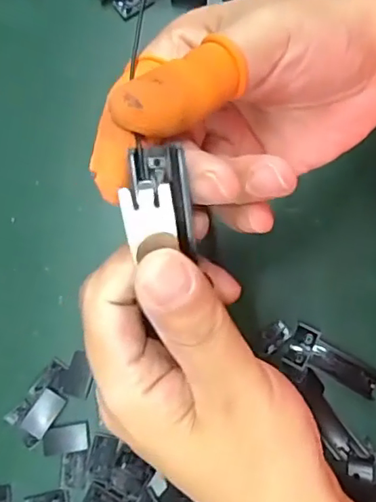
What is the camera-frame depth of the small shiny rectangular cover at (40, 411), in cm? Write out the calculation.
Edges: (57, 393), (27, 436)
True span parallel to the image plane: about 3.1 cm
Span in the image = sqrt((57 - 27)^2 + (436 - 393)^2) = 52 px
Focal length: about 540 px
Distance = focal length * true span / span in the image = 540 * 3.1 / 52 = 32.2 cm
